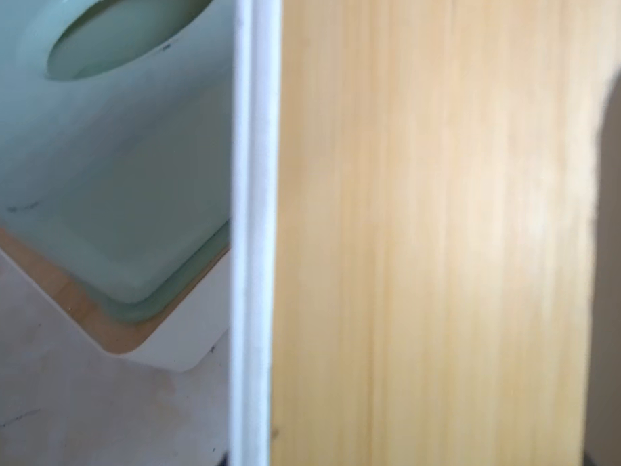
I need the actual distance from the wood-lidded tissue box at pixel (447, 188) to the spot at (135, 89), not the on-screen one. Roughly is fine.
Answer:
Around 16 cm.
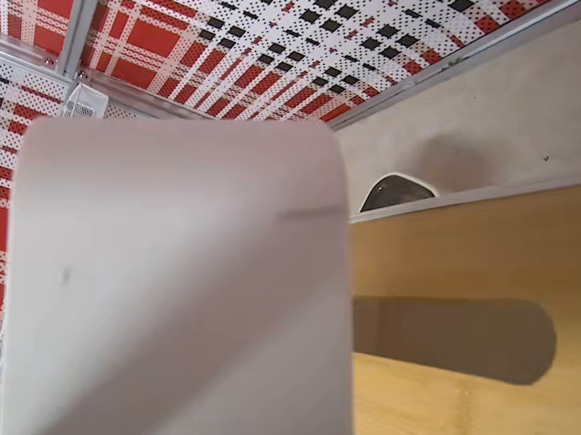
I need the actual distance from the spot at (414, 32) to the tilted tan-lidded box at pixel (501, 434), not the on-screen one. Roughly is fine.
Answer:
Around 56 cm.
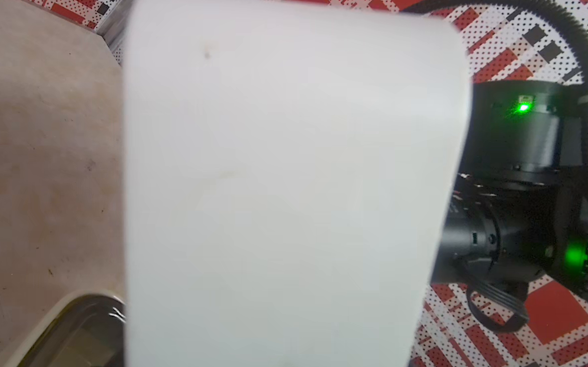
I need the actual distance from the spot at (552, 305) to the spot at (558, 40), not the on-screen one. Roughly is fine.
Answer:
Around 35 cm.
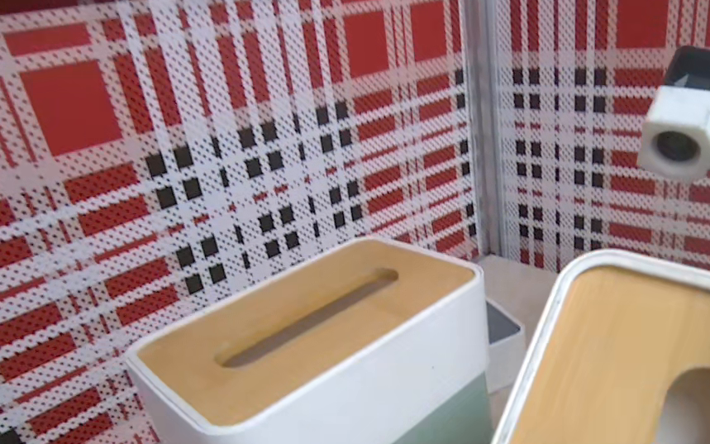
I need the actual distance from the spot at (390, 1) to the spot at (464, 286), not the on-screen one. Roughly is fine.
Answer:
Around 58 cm.
